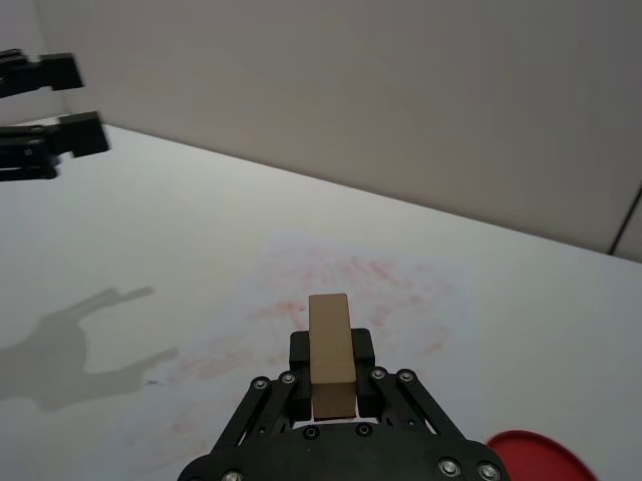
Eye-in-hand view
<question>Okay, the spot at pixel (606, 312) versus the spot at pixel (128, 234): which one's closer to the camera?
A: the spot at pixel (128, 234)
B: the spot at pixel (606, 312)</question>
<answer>B</answer>
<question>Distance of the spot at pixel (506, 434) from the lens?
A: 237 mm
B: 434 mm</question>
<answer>A</answer>
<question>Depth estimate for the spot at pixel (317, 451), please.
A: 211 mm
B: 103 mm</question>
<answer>B</answer>
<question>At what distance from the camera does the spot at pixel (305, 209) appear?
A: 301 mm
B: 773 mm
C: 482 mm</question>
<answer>C</answer>
